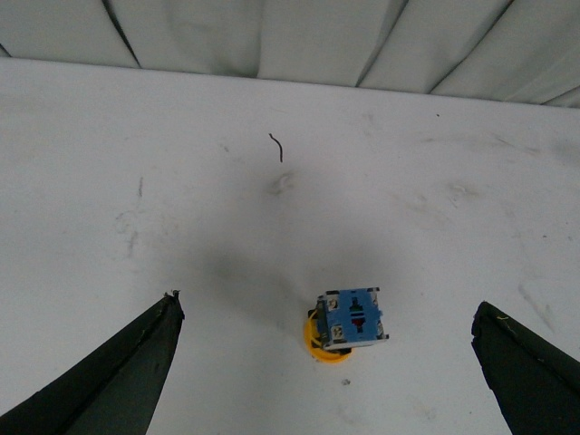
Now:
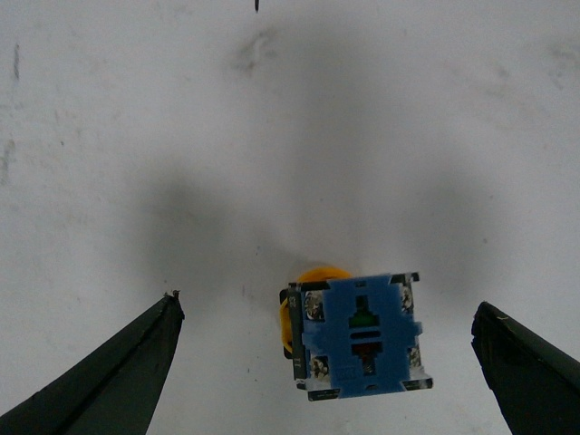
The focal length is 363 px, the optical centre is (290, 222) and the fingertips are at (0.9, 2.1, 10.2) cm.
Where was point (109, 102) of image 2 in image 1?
[195, 211]
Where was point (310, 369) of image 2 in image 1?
[331, 332]
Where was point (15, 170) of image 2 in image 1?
[137, 249]
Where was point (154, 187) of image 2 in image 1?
[221, 260]
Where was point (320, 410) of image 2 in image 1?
[328, 400]
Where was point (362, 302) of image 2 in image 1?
[354, 300]
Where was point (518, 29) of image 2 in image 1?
[429, 175]
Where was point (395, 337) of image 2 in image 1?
[370, 315]
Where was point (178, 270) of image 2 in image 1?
[236, 311]
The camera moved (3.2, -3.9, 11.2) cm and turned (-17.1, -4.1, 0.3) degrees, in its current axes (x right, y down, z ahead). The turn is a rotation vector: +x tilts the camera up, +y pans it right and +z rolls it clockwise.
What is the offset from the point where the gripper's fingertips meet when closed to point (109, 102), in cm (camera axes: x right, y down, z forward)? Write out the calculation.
Same point in image 1: (195, 211)
Lens distortion: small
Without the rotation = (195, 211) rotated by (17.1, 4.1, -0.3) degrees = (218, 100)
Parallax in x = 218 - 109 = 109 px
Pixels from centre = 218 - 290 = -72 px
Depth = (focal length * move right - pixels from centre * move ahead) / parallax = (363 * 3.2 - (-72) * 11.2) / 109 = (1161.6 - (-806.4)) / 109 = 1968 / 109 = 18.1 cm
Right of the camera: about -9.2 cm
Down from the camera: about -6.0 cm
Offset = (right, down, depth) - fingertips = (-9.2, -6.0, 18.1) - (0.9, 2.1, 10.2) = (-10.1, -8.1, 7.9) cm
If I closed now, would that point be between the fingertips? no
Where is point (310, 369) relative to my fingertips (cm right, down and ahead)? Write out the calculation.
Same point in image 1: (331, 332)
Lens distortion: small
Without the rotation = (331, 332) rotated by (17.1, 4.1, -0.3) degrees = (356, 221)
Parallax in y = 221 - 369 = -148 px
Pixels from centre = 221 - 222 = -1 px
Depth = (focal length * move down - pixels from centre * move ahead) / parallax = (363 * (-3.9) - (-1) * 11.2) / (-148) = (-1415.7 - (-11.2)) / (-148) = -1404.5 / (-148) = 9.5 cm
Right of the camera = (x - centre x) * depth / focal length = (310 - 290) * 9.5 / 363 = 0.5 cm
Down from the camera = (y - centre y) * depth / focal length = (369 - 222) * 9.5 / 363 = 3.8 cm
Offset = (right, down, depth) - fingertips = (0.5, 3.8, 9.5) - (0.9, 2.1, 10.2) = (-0.4, 1.7, -0.7) cm
If I closed now, would that point be between the fingertips? maybe
